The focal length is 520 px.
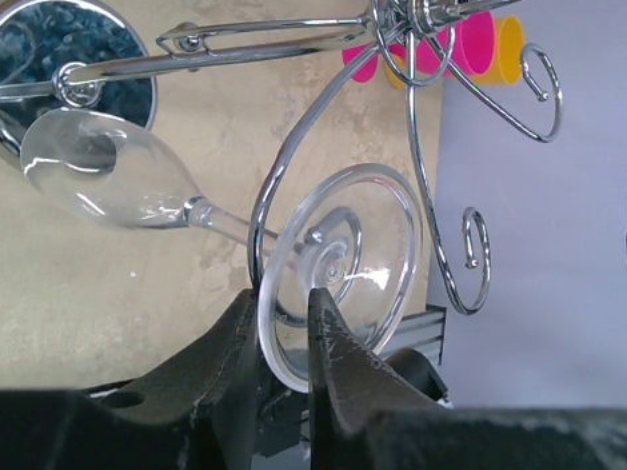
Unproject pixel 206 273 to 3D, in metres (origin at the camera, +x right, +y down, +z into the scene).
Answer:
(-0.109, 0.038, 0.531)

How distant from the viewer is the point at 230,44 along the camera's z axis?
0.518 metres

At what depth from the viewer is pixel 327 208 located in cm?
14.6

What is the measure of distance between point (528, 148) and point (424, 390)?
423 mm

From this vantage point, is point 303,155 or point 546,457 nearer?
point 546,457

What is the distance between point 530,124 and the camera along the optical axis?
78.9 cm

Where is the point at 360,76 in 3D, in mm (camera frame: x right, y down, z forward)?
(63, -209, 677)

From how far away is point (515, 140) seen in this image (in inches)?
31.68

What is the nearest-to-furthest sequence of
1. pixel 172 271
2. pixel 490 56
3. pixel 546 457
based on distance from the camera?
pixel 546 457 → pixel 172 271 → pixel 490 56

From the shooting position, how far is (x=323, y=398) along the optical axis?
0.241 feet

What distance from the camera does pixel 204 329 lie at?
53.7 cm

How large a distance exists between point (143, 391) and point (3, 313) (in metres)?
0.383

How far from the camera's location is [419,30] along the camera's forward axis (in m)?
0.189

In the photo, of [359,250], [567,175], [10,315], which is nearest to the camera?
[359,250]

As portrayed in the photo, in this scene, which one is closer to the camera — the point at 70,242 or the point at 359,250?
the point at 359,250

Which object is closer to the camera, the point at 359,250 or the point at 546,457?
the point at 546,457

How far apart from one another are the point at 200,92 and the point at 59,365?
27.5 cm

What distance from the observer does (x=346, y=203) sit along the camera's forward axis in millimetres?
150

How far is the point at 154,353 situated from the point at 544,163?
0.615 meters

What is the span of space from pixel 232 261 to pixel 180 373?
18.63 inches

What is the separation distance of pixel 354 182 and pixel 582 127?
71.7 cm

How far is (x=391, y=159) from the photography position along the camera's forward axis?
751mm

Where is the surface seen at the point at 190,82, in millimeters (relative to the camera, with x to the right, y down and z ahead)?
(-118, -147, 491)
